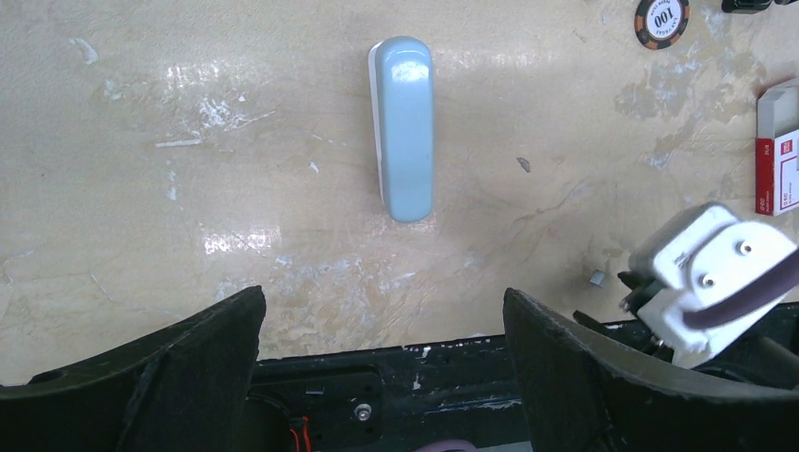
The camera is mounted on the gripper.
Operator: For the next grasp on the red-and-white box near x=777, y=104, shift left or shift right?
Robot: right
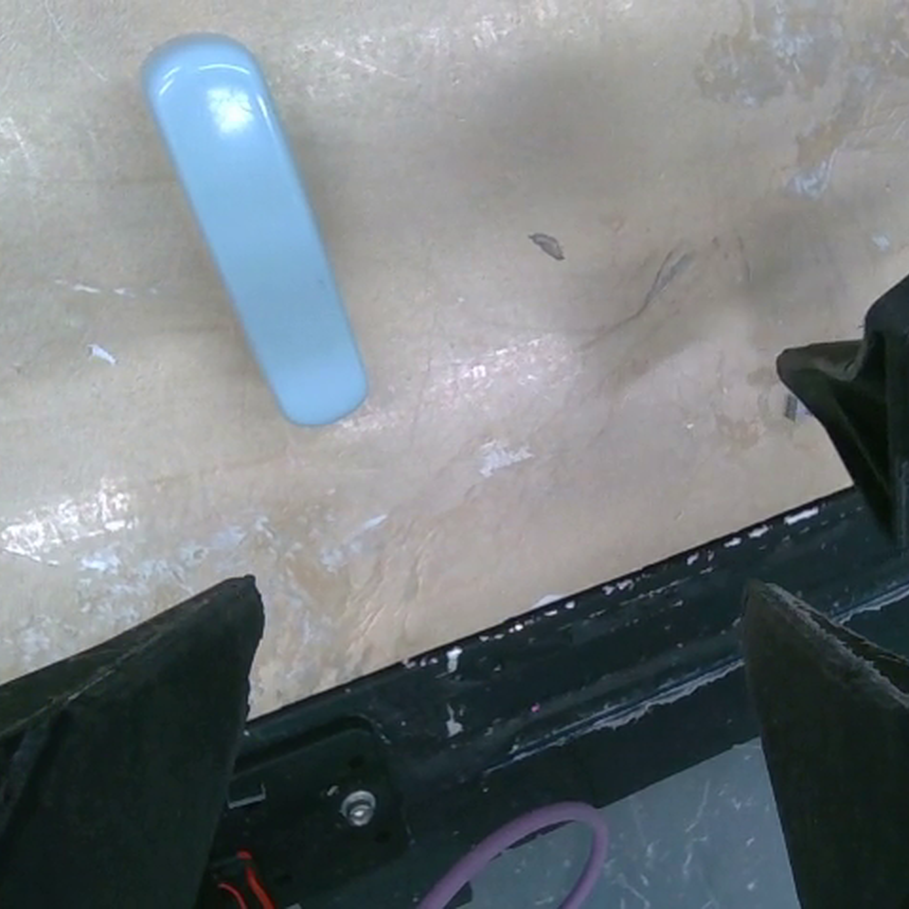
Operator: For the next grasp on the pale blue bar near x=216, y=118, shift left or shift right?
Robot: left
